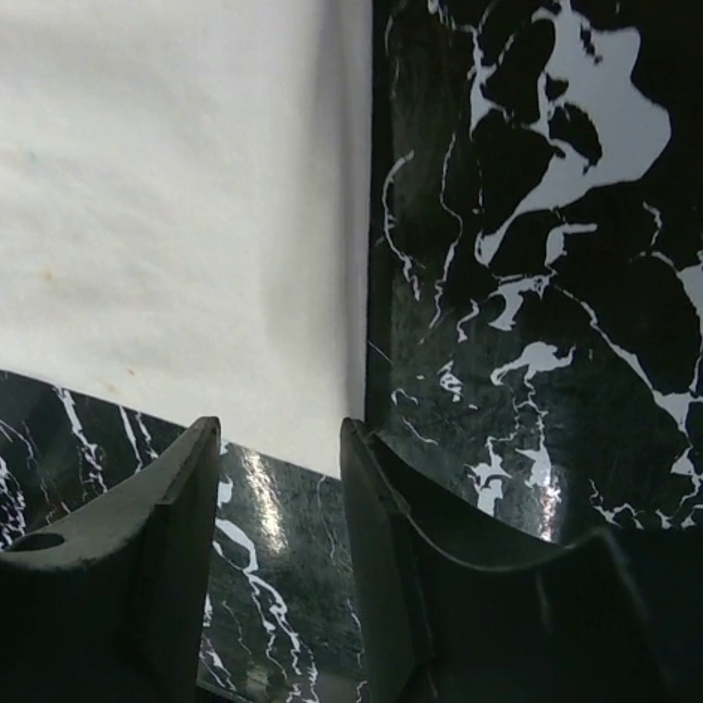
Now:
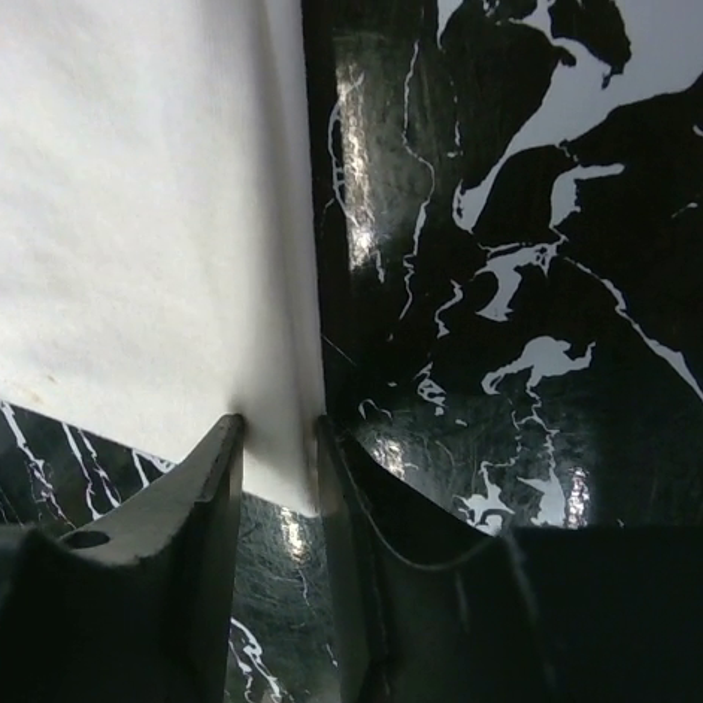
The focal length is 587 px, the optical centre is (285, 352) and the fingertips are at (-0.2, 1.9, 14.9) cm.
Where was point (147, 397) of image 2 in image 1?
[216, 388]
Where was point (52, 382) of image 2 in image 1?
[131, 375]
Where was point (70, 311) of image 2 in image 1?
[156, 317]
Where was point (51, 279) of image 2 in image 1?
[142, 292]
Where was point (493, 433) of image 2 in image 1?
[497, 415]
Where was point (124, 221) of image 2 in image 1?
[216, 250]
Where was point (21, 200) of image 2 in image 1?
[125, 229]
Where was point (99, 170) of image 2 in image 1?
[196, 209]
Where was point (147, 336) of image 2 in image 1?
[222, 340]
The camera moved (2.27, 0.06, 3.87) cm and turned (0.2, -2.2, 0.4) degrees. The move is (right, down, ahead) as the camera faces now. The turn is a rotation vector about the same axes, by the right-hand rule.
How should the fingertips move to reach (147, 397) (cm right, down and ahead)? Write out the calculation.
In image 1: (216, 388)
Lens distortion: small
With the camera's turn undone = (216, 388) rotated by (-0.2, 2.2, -0.4) degrees = (239, 390)
Parallax in x = 239 - 147 = 92 px
Pixels from centre = 239 - 285 = -46 px
Depth = (focal length × move right - pixels from centre × move ahead) / parallax = (587 × 2.27 - (-46) × 3.87) / 92 = (1332.49 - (-178.02)) / 92 = 1510.51 / 92 = 16.4 cm
Right of the camera = (x - centre x) × depth / focal length = (147 - 285) × 16.4 / 587 = -3.9 cm
Down from the camera = (y - centre y) × depth / focal length = (397 - 352) × 16.4 / 587 = 1.3 cm
From the fingertips = (right, down, depth) - fingertips = (-3.9, 1.3, 16.4) - (-0.2, 1.9, 14.9) = (-3.7, -0.6, 1.5) cm
Would the fingertips close on that exact spot? maybe
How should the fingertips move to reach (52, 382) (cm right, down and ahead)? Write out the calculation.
In image 1: (131, 375)
Lens distortion: small
With the camera's turn undone = (131, 375) rotated by (-0.2, 2.2, -0.4) degrees = (155, 378)
Parallax in x = 155 - 52 = 103 px
Pixels from centre = 155 - 285 = -130 px
Depth = (focal length × move right - pixels from centre × move ahead) / parallax = (587 × 2.27 - (-130) × 3.87) / 103 = (1332.49 - (-503.1)) / 103 = 1835.59 / 103 = 17.8 cm
Right of the camera = (x - centre x) × depth / focal length = (52 - 285) × 17.8 / 587 = -7.1 cm
Down from the camera = (y - centre y) × depth / focal length = (382 - 352) × 17.8 / 587 = 0.9 cm
From the fingertips = (right, down, depth) - fingertips = (-7.1, 0.9, 17.8) - (-0.2, 1.9, 14.9) = (-6.9, -1.0, 2.9) cm
Would the fingertips close on that exact spot? no
